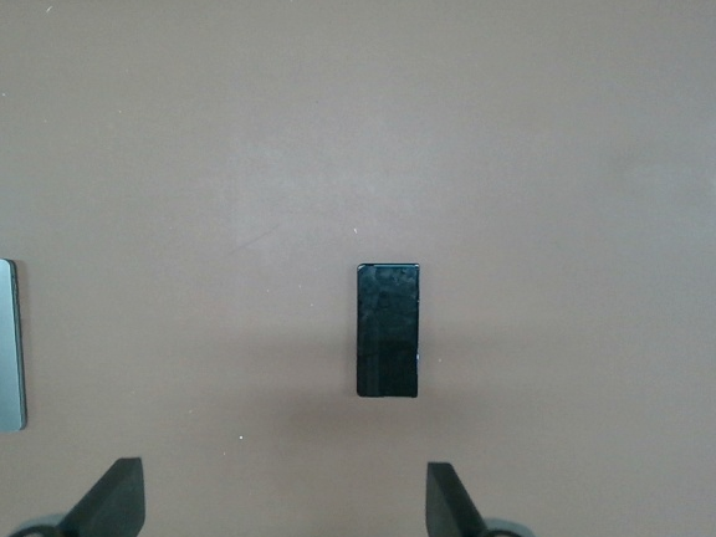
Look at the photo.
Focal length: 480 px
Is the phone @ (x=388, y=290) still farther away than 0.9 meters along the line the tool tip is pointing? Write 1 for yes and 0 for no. 0
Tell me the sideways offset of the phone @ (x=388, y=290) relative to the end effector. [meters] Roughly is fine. Right 0.09 meters
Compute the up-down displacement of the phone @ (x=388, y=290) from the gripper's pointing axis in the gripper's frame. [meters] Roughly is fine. Up 0.02 meters
